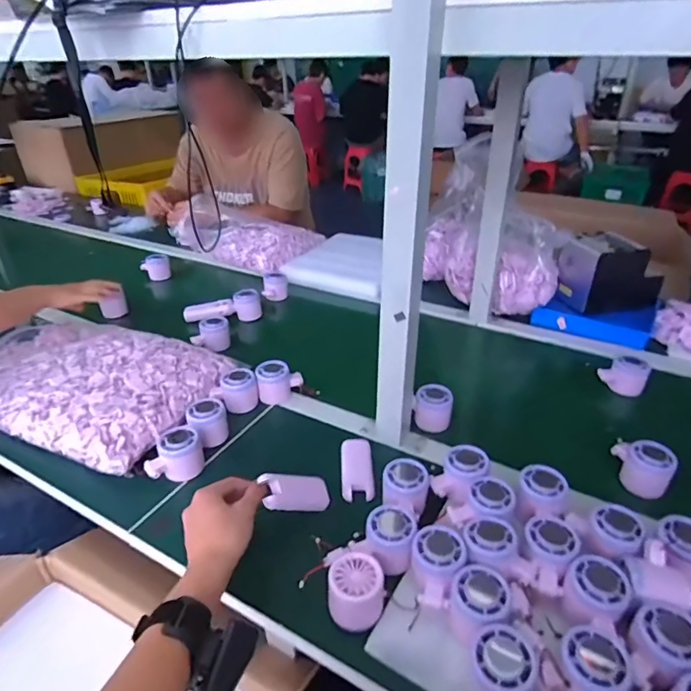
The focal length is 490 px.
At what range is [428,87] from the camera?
19.23 inches

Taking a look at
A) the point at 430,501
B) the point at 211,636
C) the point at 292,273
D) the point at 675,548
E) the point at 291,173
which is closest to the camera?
the point at 211,636

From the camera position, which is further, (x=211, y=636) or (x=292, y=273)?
(x=292, y=273)

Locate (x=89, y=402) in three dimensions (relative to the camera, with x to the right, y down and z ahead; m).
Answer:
(-0.381, 0.085, 0.725)

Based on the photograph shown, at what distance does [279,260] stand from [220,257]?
0.187 m

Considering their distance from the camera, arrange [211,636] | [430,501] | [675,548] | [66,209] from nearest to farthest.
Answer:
[211,636], [675,548], [430,501], [66,209]

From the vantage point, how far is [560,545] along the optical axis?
50.9 cm

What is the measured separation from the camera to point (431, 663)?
0.465 m

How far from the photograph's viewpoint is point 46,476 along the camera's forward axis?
27.17 inches

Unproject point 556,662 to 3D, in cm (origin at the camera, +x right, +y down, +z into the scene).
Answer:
(18.6, 28.0, 42.9)

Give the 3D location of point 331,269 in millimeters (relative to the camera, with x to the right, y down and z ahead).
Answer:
(-39, -208, 1328)

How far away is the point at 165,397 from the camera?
0.750 metres

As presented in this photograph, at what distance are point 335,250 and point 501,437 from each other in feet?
2.150

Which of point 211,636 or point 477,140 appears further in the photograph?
point 477,140

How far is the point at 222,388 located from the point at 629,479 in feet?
2.006

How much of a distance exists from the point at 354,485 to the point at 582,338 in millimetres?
626

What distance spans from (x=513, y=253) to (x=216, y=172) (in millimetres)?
1257

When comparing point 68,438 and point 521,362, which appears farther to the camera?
point 521,362

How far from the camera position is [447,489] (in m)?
0.604

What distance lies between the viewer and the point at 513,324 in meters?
1.071

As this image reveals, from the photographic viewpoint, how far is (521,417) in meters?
1.115

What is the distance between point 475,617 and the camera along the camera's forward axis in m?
0.448

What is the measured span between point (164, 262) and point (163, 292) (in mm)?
91
